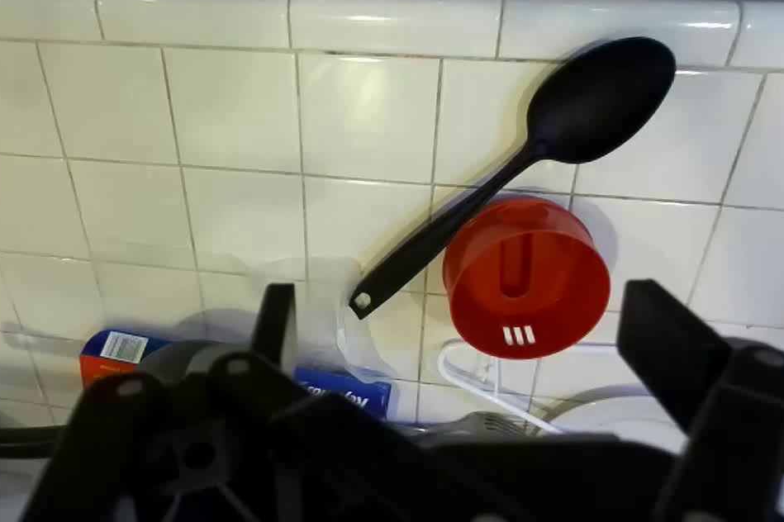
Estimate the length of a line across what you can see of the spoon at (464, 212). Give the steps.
Actual span: about 33.1 cm
Edges: (351, 310), (662, 43)
Apparent span = sqrt((662 - 351)^2 + (310 - 43)^2) = 410 px
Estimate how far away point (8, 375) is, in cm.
73.3
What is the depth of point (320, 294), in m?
0.583
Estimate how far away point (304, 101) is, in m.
0.487
